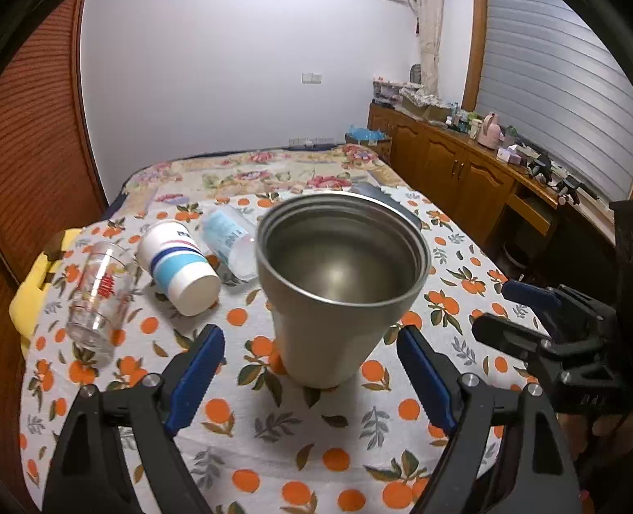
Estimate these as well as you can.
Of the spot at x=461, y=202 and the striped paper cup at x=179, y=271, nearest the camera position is the striped paper cup at x=179, y=271.
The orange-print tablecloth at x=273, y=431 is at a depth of 6.2 inches.
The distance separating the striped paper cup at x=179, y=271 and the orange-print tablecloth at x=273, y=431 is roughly 6.2 inches.
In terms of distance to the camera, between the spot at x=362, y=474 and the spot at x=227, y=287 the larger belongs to the spot at x=227, y=287.
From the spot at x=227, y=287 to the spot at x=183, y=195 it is 32.9 inches.
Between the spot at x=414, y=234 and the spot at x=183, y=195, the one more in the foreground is the spot at x=414, y=234.
